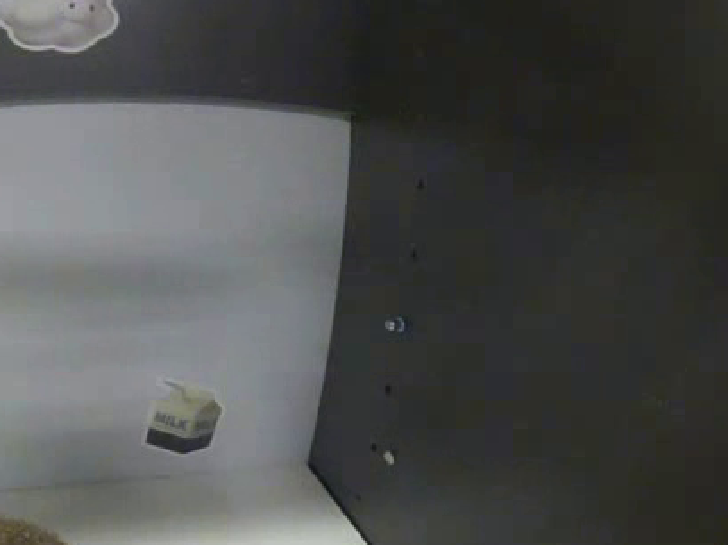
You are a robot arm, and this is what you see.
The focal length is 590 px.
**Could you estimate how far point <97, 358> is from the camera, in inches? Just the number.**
10

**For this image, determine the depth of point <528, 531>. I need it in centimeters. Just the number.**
17

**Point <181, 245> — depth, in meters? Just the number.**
0.26

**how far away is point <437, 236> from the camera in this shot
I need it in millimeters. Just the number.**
230

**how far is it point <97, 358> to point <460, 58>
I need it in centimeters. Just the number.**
22

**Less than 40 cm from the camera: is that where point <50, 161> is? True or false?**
True

